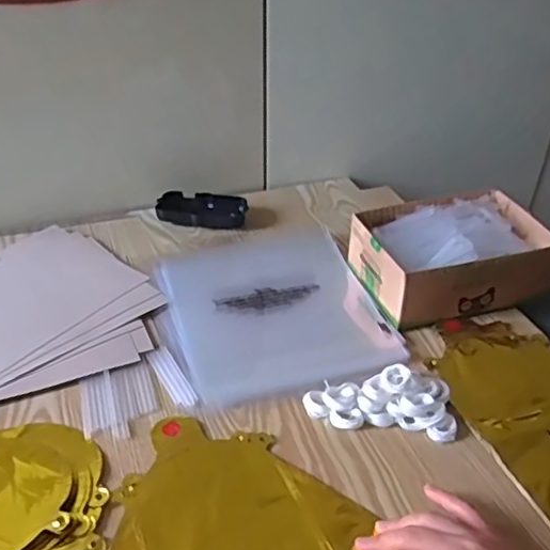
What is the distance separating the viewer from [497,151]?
1.13m

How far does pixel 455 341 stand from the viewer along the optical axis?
2.031ft

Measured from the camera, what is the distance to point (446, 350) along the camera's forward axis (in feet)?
2.01

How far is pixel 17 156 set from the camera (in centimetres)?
75.4

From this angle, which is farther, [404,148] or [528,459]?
[404,148]

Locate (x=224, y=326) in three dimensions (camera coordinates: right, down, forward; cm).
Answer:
(-5.2, 5.3, 64.7)

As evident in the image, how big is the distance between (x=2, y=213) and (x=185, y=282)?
26.0 centimetres

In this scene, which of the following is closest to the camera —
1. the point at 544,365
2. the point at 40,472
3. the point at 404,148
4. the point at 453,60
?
the point at 40,472

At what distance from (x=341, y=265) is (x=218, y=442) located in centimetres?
28.4

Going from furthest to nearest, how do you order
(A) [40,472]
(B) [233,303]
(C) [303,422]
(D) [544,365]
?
(B) [233,303]
(D) [544,365]
(C) [303,422]
(A) [40,472]

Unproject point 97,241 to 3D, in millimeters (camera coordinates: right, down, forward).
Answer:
(-213, -39, 764)

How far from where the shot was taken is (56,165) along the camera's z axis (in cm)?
77.3

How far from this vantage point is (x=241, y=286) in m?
0.69

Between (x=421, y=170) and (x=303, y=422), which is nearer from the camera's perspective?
(x=303, y=422)

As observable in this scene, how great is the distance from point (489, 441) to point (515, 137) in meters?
0.73

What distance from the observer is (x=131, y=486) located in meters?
0.49

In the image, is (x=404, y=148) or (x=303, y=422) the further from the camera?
(x=404, y=148)

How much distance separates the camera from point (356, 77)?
3.649 feet

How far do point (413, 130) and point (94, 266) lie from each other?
676 millimetres

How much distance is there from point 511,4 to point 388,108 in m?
0.26

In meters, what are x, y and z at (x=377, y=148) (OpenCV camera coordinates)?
(0.192, -0.234, 1.200)

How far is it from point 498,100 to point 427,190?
213 millimetres

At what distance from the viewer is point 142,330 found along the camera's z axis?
0.64m
